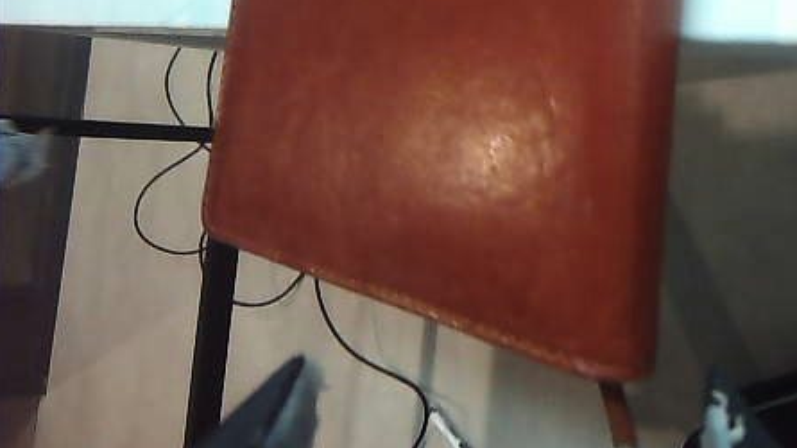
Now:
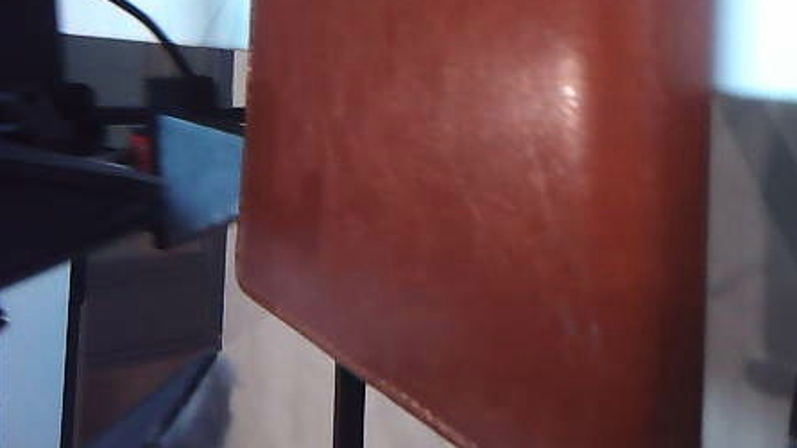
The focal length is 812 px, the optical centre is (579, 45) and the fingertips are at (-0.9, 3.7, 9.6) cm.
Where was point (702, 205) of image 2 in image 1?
[672, 119]
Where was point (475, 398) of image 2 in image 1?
[472, 284]
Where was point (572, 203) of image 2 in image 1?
[573, 113]
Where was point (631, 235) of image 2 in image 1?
[621, 134]
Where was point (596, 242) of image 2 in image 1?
[591, 136]
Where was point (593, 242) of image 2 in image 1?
[589, 137]
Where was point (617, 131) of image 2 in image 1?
[612, 55]
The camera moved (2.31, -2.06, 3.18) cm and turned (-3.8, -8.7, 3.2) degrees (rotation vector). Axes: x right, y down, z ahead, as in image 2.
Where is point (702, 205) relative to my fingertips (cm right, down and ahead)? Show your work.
In image 1: (672, 119)
Lens distortion: small
Without the rotation = (672, 119) rotated by (3.8, 8.7, -3.2) degrees = (802, 57)
Disparity in y = 57 - 205 = -148 px
Pixels from centre = 57 - 45 = 12 px
Depth = (focal length · move down - pixels from centre · move ahead) / disparity = (812 · (-2.06) - 12 · 3.18) / (-148) = (-1672.72 - 38.16) / (-148) = -1710.88 / (-148) = 11.6 cm
Right of the camera = (x - centre x) · depth / focal length = (702 - 579) · 11.6 / 812 = 1.8 cm
Down from the camera = (y - centre y) · depth / focal length = (205 - 45) · 11.6 / 812 = 2.3 cm
Offset = (right, down, depth) - fingertips = (1.8, 2.3, 11.6) - (-0.9, 3.7, 9.6) = (2.7, -1.4, 2.0) cm
Between the fingers? no
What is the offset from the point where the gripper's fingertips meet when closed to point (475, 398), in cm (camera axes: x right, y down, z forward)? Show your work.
In image 1: (472, 284)
Lens distortion: small
Without the rotation = (472, 284) rotated by (3.8, 8.7, -3.2) degrees = (608, 227)
Disparity in y = 227 - 398 = -171 px
Pixels from centre = 227 - 45 = 182 px
Depth = (focal length · move down - pixels from centre · move ahead) / disparity = (812 · (-2.06) - 182 · 3.18) / (-171) = (-1672.72 - 578.76) / (-171) = -2251.48 / (-171) = 13.2 cm
Right of the camera = (x - centre x) · depth / focal length = (475 - 579) · 13.2 / 812 = -1.7 cm
Down from the camera = (y - centre y) · depth / focal length = (398 - 45) · 13.2 / 812 = 5.7 cm
Offset = (right, down, depth) - fingertips = (-1.7, 5.7, 13.2) - (-0.9, 3.7, 9.6) = (-0.8, 2.0, 3.6) cm
Between the fingers? no
